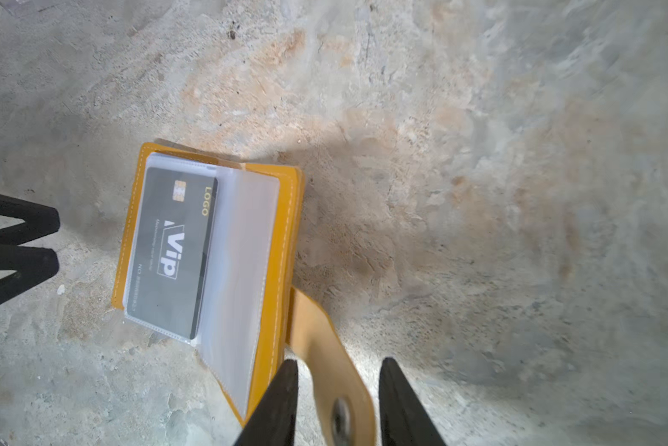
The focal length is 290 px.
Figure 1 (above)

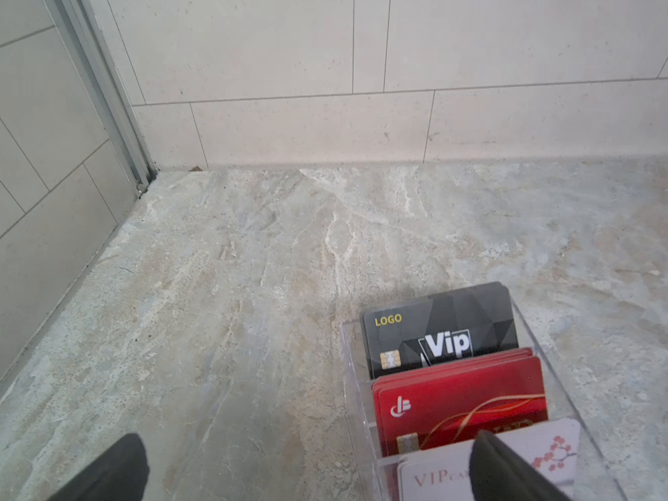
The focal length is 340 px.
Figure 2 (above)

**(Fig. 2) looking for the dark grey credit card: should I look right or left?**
Right

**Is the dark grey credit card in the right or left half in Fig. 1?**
Left

